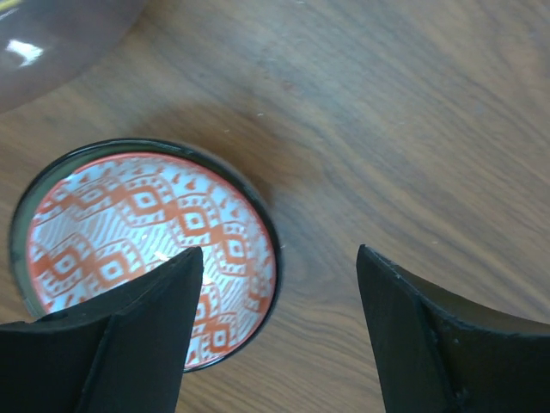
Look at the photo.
Is the reddish-brown bowl at column 142, row 228 nearer than 4.8 in to the camera or not?
no
From the camera's point of view, is the spot at pixel column 492, row 317 or the spot at pixel column 37, row 77 farther away? Reply in plain English.
The spot at pixel column 37, row 77, by depth.
Depth estimate for the spot at pixel column 262, row 297, please. Reply in plain English.
6.8 in or so.
Relative to the camera, is the spot at pixel column 128, row 240 farther off than the spot at pixel column 379, row 274?
yes
Judging from the image, how far is the spot at pixel column 304, row 284 from the reddish-brown bowl at column 142, row 228? Reply in plain English.
Roughly 4.6 in in a straight line.
Estimate the distance from the camera to the spot at pixel column 434, row 73. Reply in plain English.
7.9 in, roughly.
